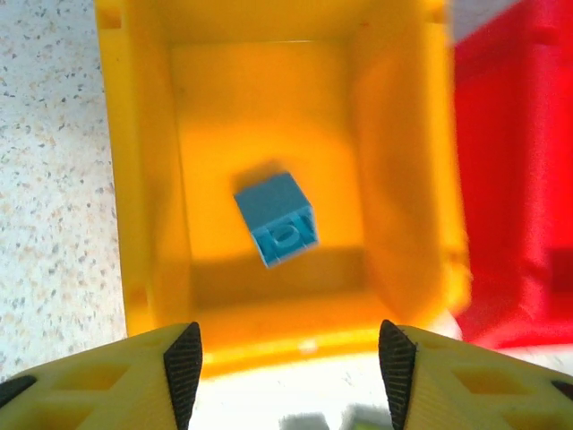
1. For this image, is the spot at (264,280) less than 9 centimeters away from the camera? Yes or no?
No.
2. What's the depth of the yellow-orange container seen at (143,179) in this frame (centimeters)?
11.4 centimeters.
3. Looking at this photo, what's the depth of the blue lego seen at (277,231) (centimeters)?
17.4 centimeters.
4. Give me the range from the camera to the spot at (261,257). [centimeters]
17.5 centimeters.
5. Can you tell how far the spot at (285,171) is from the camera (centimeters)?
19.2 centimeters.
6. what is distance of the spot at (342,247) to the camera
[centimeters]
19.9 centimeters.
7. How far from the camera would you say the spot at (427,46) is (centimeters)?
12.5 centimeters.
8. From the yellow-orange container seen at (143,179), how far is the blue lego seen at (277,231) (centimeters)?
7.6 centimeters.
